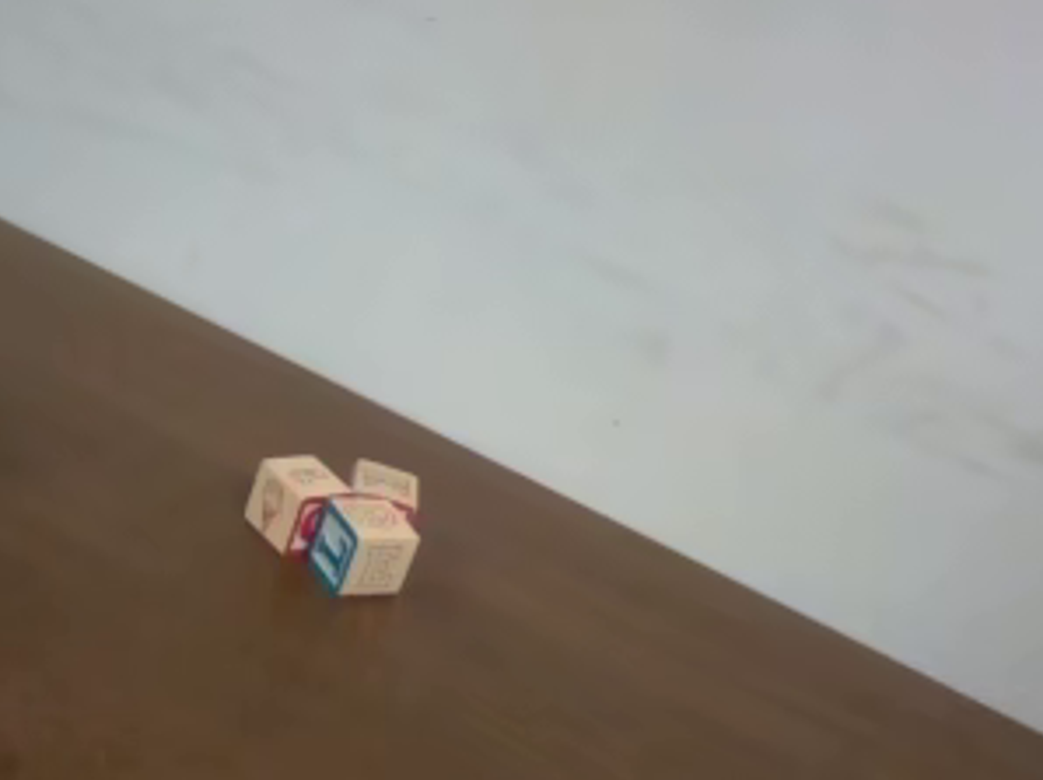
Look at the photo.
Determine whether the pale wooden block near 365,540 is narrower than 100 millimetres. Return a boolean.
True
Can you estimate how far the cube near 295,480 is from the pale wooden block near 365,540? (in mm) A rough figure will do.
44
